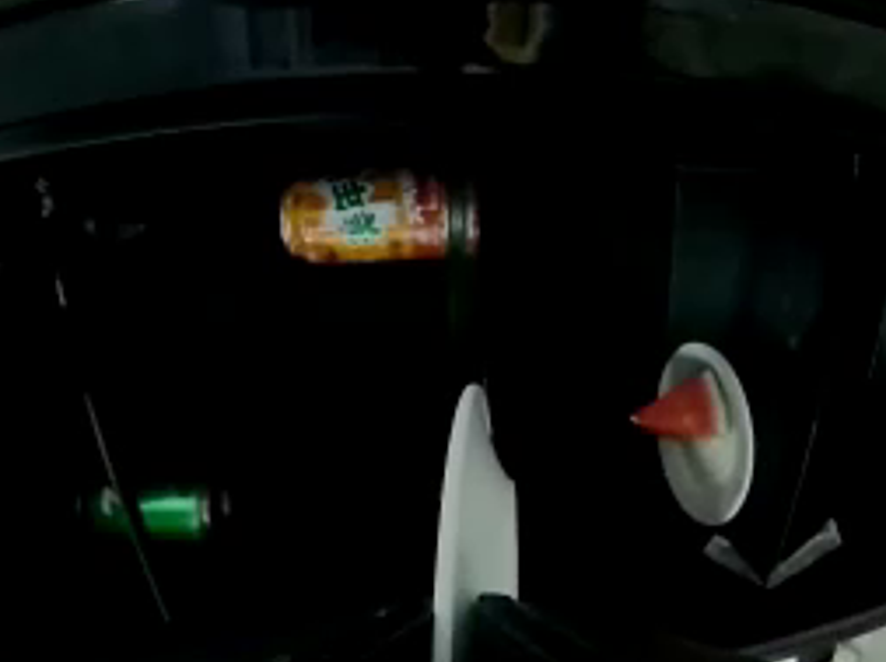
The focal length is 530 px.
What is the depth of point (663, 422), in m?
0.378
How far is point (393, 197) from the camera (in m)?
0.320
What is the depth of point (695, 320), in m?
0.465
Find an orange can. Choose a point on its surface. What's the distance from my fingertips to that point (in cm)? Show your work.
Where the fingertips would meet: at (422, 596), depth ≈ 10.7 cm
Orange can: at (386, 215), depth ≈ 32.2 cm
Forward = object depth - fingertip depth = 32.2 - 10.7 = 21.5 cm
Right of the fingertips ≈ -3.6 cm
Down from the fingertips ≈ -13.5 cm
Straight-line distance = sqrt(forward^2 + right^2 + down^2) = sqrt(21.5^2 + (-3.6)^2 + (-13.5)^2) = 25.6 cm
